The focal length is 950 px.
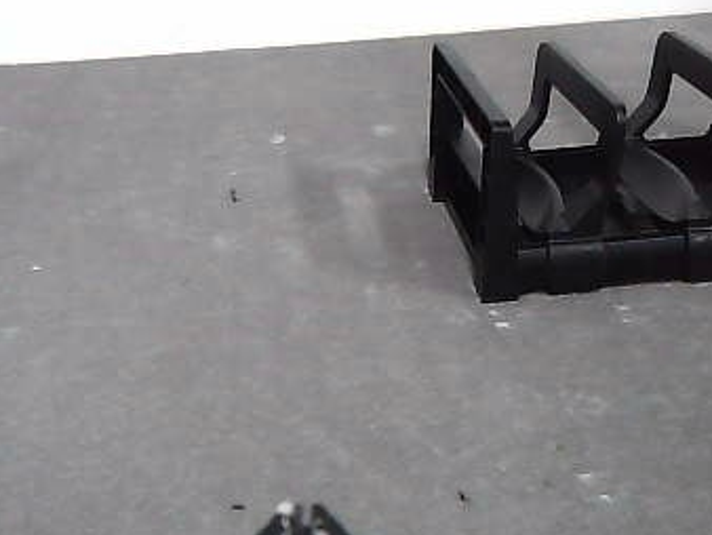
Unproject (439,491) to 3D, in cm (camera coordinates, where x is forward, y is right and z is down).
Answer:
(30.7, 2.7, 7.3)

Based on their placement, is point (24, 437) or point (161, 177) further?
point (161, 177)

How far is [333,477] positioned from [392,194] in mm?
226

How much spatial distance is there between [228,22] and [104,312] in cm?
40.1

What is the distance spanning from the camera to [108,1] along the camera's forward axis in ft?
2.397

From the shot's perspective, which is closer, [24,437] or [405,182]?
[24,437]

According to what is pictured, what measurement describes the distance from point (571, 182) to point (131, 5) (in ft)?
1.325

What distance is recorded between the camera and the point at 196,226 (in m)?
0.482

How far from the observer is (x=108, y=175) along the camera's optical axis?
0.540 meters

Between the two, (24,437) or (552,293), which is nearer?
(24,437)

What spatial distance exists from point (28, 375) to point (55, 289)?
6.8cm

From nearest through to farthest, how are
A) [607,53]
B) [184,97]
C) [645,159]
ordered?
[645,159] → [184,97] → [607,53]

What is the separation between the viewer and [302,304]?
41.2 centimetres

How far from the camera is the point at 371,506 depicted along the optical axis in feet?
0.987

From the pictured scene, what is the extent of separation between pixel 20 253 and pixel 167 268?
77 millimetres

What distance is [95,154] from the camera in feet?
1.868

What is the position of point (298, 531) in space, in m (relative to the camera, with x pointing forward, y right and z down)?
(0.118, -0.007, 0.033)

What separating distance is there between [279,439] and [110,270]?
153 millimetres

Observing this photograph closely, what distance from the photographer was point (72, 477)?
31.5cm

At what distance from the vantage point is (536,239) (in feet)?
1.359

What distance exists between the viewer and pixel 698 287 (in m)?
0.417

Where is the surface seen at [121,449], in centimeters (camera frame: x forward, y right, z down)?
(32.8, -8.2, 6.4)

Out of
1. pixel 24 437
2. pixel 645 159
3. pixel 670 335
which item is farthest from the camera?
pixel 645 159
